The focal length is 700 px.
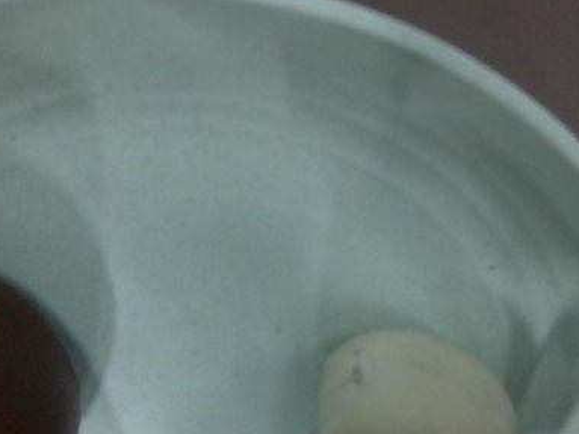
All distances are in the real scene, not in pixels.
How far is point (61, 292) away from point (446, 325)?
0.081 metres

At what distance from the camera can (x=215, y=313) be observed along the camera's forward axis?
0.150 m

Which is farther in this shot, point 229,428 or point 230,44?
point 229,428

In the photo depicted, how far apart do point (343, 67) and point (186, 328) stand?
0.227 feet

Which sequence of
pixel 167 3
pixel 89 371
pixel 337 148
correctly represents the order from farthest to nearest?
pixel 89 371
pixel 337 148
pixel 167 3

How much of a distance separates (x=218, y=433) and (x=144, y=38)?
0.094m

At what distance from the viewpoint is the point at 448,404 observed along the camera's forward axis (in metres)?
0.132

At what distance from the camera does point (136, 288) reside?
14.8 centimetres

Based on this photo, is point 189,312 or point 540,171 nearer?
point 540,171

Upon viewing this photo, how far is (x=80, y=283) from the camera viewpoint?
0.148 m

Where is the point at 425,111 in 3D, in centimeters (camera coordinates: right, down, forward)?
(2.3, -1.8, 11.6)

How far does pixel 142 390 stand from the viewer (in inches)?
6.31

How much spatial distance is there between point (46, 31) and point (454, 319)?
96 millimetres

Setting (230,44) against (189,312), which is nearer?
(230,44)

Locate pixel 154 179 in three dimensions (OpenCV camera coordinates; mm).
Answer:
(-25, -7, 136)

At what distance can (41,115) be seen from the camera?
5.11 inches

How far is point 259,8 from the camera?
102 mm

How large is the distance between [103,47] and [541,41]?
76 millimetres

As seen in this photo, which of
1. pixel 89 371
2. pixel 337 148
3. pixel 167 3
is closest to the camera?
pixel 167 3

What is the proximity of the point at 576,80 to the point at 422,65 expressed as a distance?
0.135ft

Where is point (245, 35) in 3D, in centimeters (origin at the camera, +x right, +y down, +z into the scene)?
(-0.7, -2.8, 11.0)

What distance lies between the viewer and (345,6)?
0.099 m

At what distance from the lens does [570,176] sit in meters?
0.111
